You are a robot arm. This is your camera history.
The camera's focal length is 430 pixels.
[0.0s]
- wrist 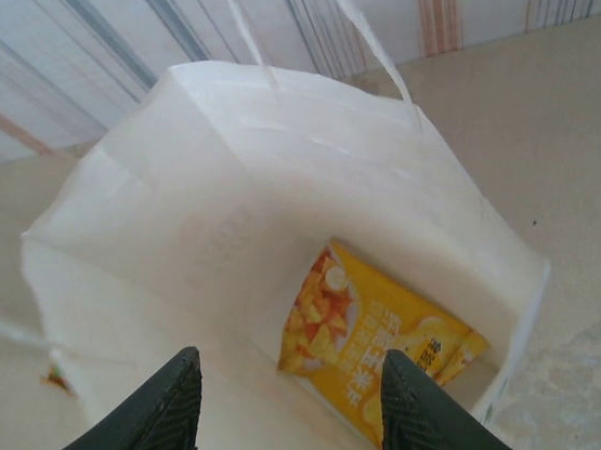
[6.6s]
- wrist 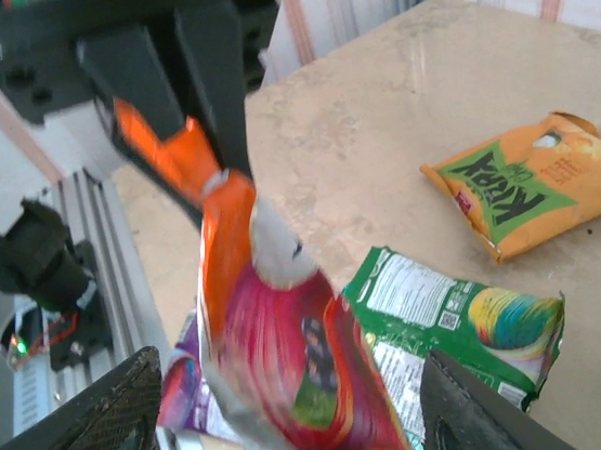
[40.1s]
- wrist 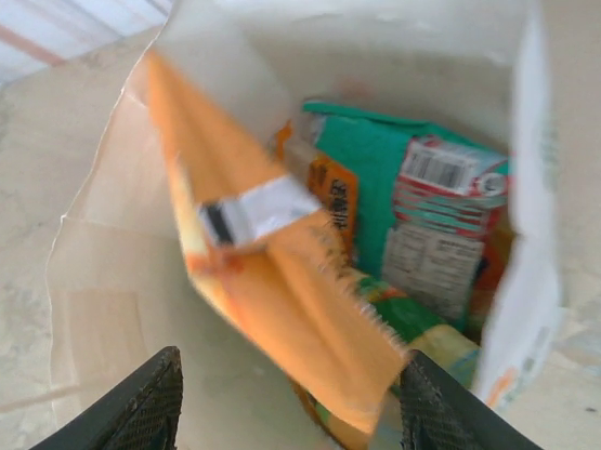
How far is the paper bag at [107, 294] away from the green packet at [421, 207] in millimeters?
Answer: 162 millimetres or so.
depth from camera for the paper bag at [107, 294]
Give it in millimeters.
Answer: 190 millimetres.
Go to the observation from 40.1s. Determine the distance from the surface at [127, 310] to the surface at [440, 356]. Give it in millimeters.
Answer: 156 millimetres
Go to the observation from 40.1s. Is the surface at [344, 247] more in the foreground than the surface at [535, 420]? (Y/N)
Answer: Y.
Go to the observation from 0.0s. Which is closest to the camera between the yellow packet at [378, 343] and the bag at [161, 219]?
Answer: The nearer one is the bag.
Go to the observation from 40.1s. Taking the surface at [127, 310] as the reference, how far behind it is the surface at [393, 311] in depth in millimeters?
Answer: Around 35 millimetres, I think.
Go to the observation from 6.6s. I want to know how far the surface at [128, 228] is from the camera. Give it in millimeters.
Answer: It's 603 millimetres away.
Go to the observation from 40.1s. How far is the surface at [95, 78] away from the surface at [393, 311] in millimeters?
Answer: 558 millimetres or so.
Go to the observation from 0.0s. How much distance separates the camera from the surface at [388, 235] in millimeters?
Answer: It's roughly 281 millimetres from the lens.
